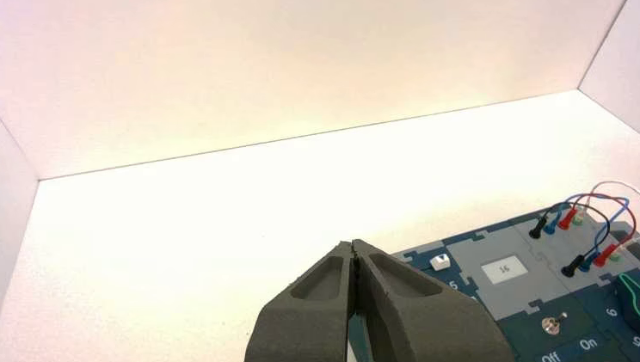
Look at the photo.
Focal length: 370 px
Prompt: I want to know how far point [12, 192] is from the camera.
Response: Relative to the camera, point [12, 192] sits at a depth of 0.538 metres.

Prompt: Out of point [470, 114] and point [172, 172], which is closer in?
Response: Between point [470, 114] and point [172, 172], the one that comes first in depth is point [172, 172].

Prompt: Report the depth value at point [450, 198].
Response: Relative to the camera, point [450, 198] sits at a depth of 0.607 metres.

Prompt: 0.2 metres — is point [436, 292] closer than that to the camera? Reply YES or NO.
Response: YES.

